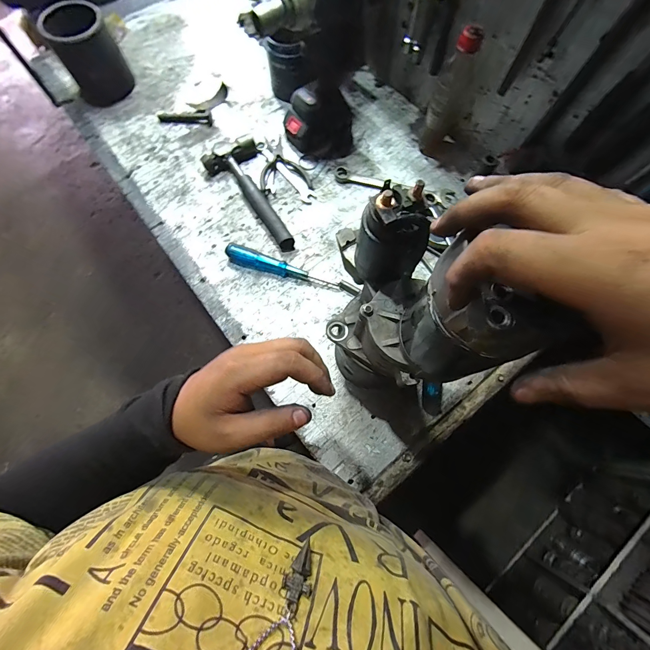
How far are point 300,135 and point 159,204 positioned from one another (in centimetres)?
29.1

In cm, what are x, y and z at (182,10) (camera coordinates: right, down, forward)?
(-33.7, -74.5, 74.7)

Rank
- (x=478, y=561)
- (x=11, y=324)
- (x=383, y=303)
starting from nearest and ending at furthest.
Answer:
1. (x=383, y=303)
2. (x=478, y=561)
3. (x=11, y=324)

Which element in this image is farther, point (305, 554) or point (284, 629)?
point (305, 554)

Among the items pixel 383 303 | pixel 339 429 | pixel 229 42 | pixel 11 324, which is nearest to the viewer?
pixel 383 303

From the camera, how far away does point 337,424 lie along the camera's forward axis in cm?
46.2

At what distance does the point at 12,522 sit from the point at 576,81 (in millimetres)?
757

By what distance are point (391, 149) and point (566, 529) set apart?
4.221 feet

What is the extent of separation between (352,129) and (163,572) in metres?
0.713

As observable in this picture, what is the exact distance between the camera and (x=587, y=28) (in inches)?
15.22

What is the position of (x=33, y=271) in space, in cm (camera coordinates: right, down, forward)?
(-131.0, -24.2, 141.6)

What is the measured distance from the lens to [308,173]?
23.63 inches

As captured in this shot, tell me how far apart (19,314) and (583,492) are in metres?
2.368

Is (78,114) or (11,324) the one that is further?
(11,324)

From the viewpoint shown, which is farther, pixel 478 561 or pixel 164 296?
pixel 164 296

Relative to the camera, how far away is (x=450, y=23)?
1.644 ft

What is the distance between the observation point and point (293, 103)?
1.874 ft

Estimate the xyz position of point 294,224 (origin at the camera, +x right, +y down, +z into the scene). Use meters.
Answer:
(-0.054, -0.181, 0.567)

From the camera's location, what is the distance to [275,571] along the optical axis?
0.641ft

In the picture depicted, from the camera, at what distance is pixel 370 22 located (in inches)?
23.88

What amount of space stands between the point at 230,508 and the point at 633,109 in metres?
0.621

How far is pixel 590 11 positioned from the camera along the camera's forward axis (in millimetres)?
375

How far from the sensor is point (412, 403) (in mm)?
467
